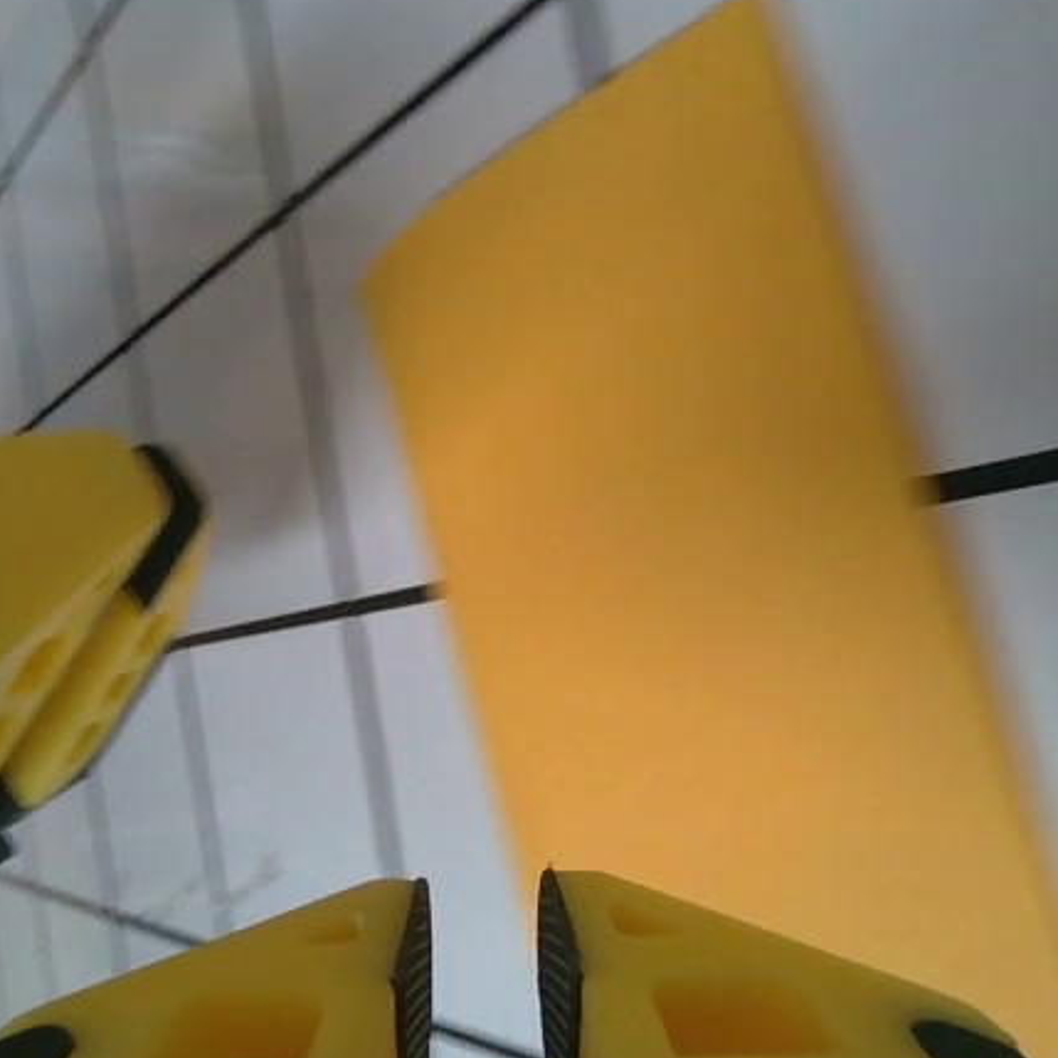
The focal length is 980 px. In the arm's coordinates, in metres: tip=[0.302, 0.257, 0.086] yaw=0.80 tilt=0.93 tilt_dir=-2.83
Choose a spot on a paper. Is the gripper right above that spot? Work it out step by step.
Paper: pixel (716, 531)
Spot straight below the gripper: (874, 771)
Gap right in the picture ≈ -0.026 m
Gap up in the picture ≈ 0.034 m
Picture right, in the arm's axes = (cos(yaw), sin(yaw)) = (cos(0.80), sin(0.80)) = (0.697, 0.717)
Picture up, in the arm's axes = (-sin(yaw), cos(yaw)) = (-0.717, 0.697)
Move = gap right * picture right + gap up * picture up = -0.026 * (0.697, 0.717) + 0.034 * (-0.717, 0.697) = (-0.042, 0.005) m
New position = tip + move = (0.302, 0.257) + (-0.042, 0.005) = (0.260, 0.262) m
Distance to move = sqrt((-0.042)^2 + 0.005^2) = 0.042 m
Lined up (within 0.02 m)? 0.042 >= 0.02, so no
